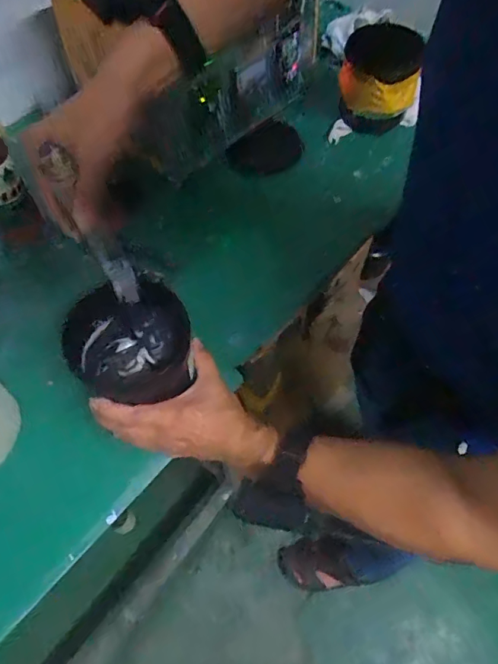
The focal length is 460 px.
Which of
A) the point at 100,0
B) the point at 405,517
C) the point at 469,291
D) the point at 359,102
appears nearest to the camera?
the point at 405,517

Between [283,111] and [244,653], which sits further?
[244,653]

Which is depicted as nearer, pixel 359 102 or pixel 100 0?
pixel 100 0

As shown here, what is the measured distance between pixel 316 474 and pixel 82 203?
302 millimetres

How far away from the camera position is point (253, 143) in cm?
77.7

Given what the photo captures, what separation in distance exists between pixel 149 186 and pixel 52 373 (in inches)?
12.67

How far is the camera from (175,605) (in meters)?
1.118

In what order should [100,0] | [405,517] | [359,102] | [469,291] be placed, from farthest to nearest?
[359,102] > [100,0] > [469,291] > [405,517]

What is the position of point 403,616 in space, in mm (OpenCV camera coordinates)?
(358, 660, 1057)

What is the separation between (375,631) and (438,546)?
89.8 cm

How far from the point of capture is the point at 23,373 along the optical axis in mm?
637

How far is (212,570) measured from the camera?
3.826 feet

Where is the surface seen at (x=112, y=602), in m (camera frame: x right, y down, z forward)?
(-0.290, 0.575, 0.969)

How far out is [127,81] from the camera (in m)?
0.373

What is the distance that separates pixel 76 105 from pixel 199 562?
44.12 inches

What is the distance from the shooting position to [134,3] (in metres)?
0.661

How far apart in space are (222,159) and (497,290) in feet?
1.519

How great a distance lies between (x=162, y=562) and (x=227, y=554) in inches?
9.57

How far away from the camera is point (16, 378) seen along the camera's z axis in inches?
24.89

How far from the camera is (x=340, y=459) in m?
0.390

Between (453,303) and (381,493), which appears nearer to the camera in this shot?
(381,493)

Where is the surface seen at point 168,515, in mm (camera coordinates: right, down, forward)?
(-186, 425, 1056)

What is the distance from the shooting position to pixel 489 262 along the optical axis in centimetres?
57.0
